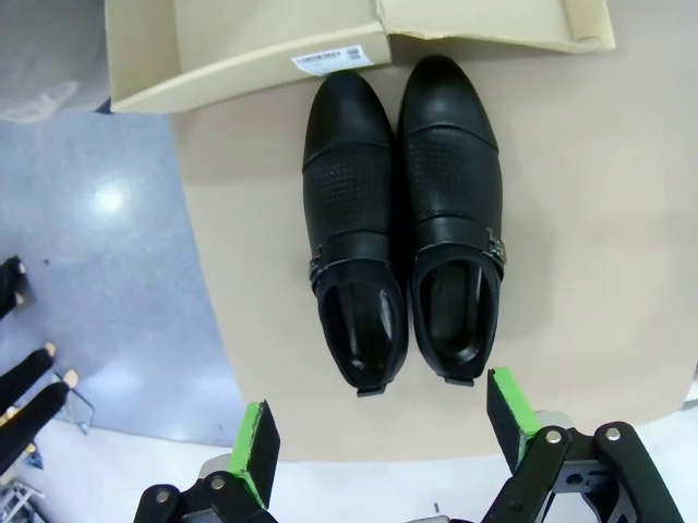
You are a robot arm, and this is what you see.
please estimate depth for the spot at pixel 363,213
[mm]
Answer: Looking through the camera, the spot at pixel 363,213 is about 301 mm away.
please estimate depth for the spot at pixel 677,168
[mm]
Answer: Looking through the camera, the spot at pixel 677,168 is about 311 mm away.
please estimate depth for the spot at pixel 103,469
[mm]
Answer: Looking through the camera, the spot at pixel 103,469 is about 2039 mm away.
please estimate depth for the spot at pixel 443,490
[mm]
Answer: Looking through the camera, the spot at pixel 443,490 is about 1673 mm away.
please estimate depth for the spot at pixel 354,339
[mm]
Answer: Looking through the camera, the spot at pixel 354,339 is about 323 mm away.
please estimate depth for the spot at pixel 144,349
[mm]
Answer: Looking through the camera, the spot at pixel 144,349 is about 1618 mm away.
